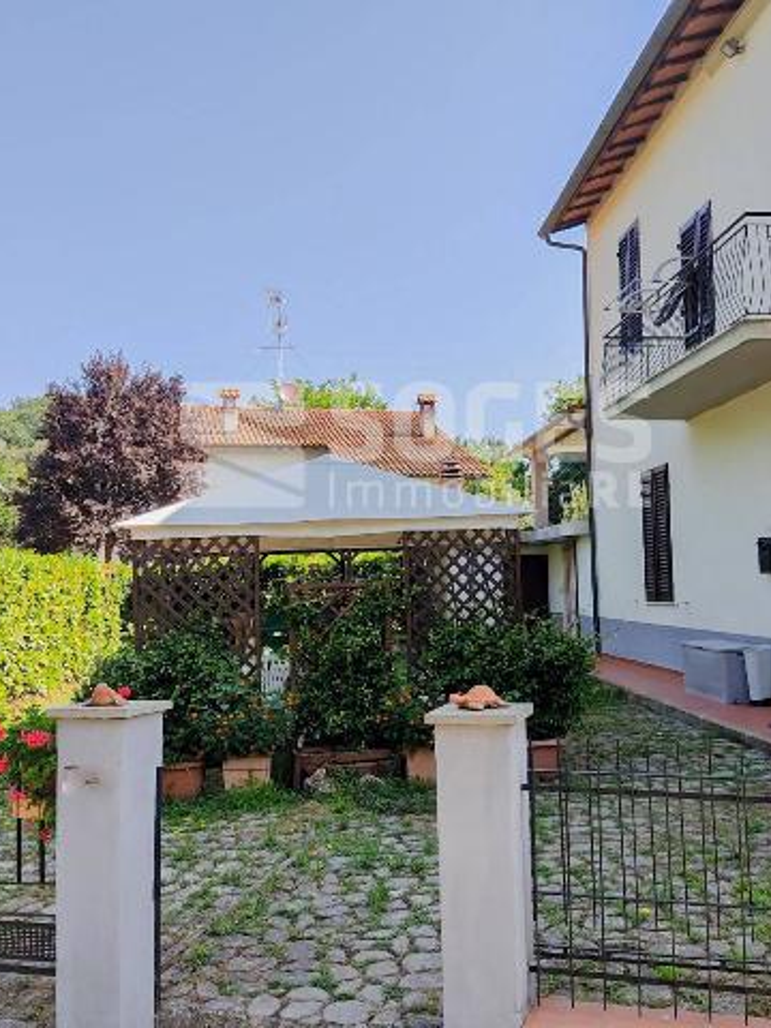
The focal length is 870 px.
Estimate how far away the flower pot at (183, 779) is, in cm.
664.5
